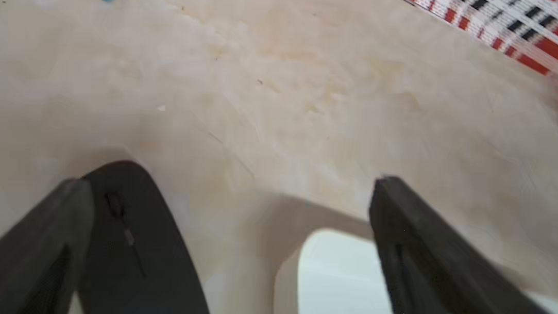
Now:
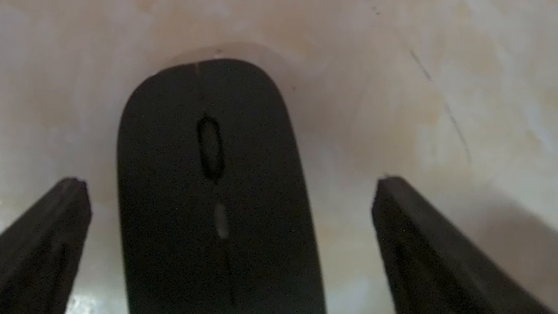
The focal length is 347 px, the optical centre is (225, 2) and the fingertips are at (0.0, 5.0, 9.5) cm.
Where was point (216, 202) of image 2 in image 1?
[124, 228]
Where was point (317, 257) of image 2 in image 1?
[190, 260]
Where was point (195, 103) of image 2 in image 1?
[102, 186]
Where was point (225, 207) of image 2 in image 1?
[130, 230]
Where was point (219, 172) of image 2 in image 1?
[122, 215]
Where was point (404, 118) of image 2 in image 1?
[215, 168]
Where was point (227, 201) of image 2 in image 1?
[130, 227]
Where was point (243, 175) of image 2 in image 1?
[136, 214]
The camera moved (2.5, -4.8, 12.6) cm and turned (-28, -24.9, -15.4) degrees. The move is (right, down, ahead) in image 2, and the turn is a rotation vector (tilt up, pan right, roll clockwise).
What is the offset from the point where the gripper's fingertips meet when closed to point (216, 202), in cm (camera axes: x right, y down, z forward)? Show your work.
In image 1: (124, 228)
Lens distortion: small
With the camera's turn undone = (124, 228) rotated by (28, 24.9, 15.4) degrees = (257, 19)
Disparity in y = 19 - 202 = -183 px
Pixels from centre = 19 - 2 = 17 px
Depth = (focal length · move down - pixels from centre · move ahead) / disparity = (347 · (-4.8) - 17 · 12.6) / (-183) = (-1665.6 - 214.2) / (-183) = -1879.8 / (-183) = 10.3 cm
Right of the camera ≈ -0.3 cm
Down from the camera ≈ 5.6 cm
Offset = (right, down, depth) - fingertips = (-0.3, 5.6, 10.3) - (0.0, 5.0, 9.5) = (-0.3, 0.6, 0.8) cm
Between the fingers? yes
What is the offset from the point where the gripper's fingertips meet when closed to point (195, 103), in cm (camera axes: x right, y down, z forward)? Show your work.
In image 1: (102, 186)
Lens distortion: small, but non-square pixels can throw off triangulation
Depth by eye ≈ 10.9 cm
Right of the camera ≈ -1.0 cm
Down from the camera ≈ 3.0 cm
Offset = (right, down, depth) - fingertips = (-1.0, 3.0, 10.9) - (0.0, 5.0, 9.5) = (-1.0, -2.0, 1.4) cm
Between the fingers? no
